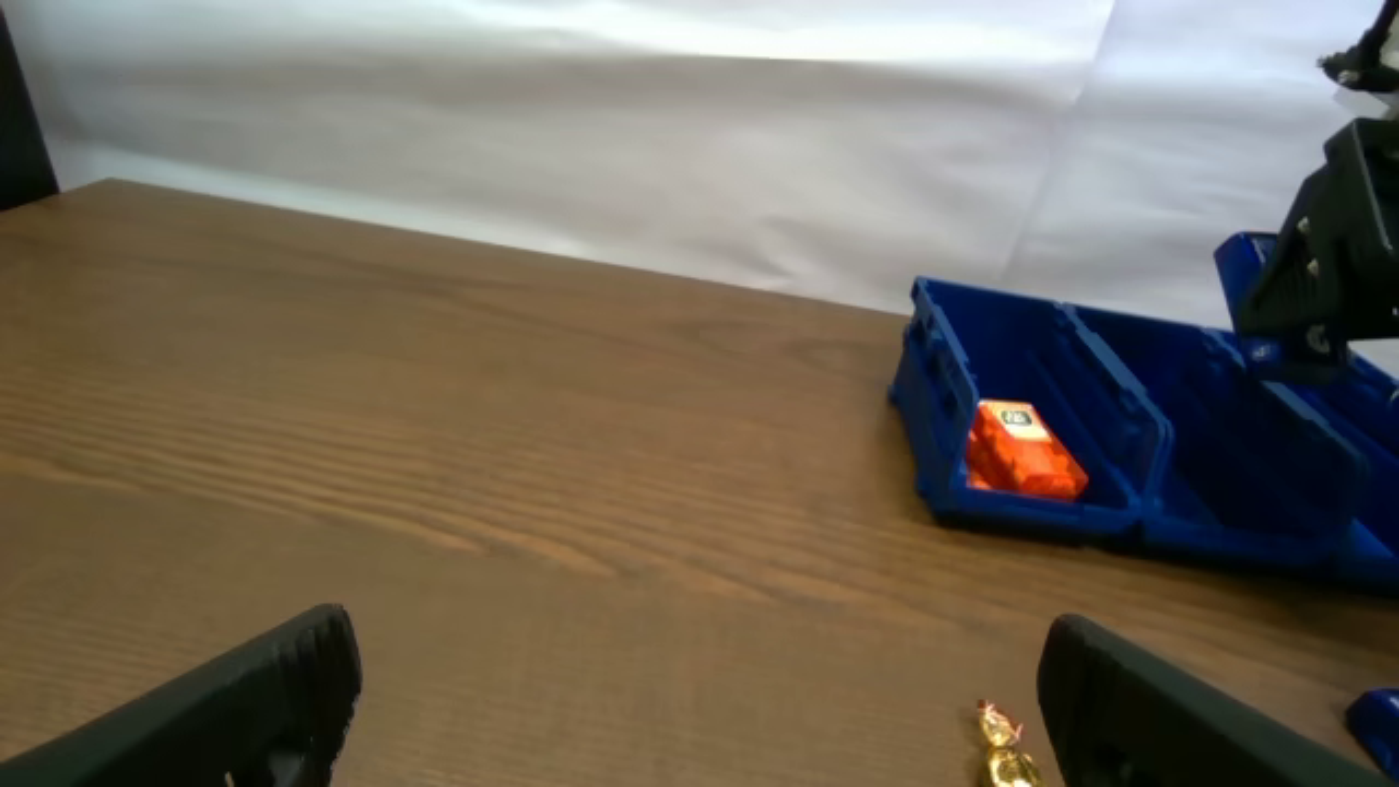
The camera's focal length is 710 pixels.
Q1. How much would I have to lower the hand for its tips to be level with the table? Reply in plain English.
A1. The fingertips are 16.4 cm off the table.

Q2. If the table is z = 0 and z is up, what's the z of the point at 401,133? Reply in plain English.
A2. Measured up from the table, the point at 401,133 is at 8.2 cm.

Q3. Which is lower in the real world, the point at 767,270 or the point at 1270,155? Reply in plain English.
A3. The one that's lower is the point at 767,270.

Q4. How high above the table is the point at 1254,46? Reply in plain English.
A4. Relative to the table, the height of the point at 1254,46 is 24.1 cm.

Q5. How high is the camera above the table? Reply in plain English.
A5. The lens's height over the table is 24.5 cm.

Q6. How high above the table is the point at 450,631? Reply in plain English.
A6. The point at 450,631 is 0.0 cm above the table.

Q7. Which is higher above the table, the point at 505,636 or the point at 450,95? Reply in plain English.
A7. Of the point at 505,636 and the point at 450,95, the point at 450,95 is higher.

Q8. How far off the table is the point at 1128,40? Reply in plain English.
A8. Measured up from the table, the point at 1128,40 is at 23.2 cm.

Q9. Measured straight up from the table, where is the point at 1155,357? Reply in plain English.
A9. Relative to the table, the height of the point at 1155,357 is 5.6 cm.

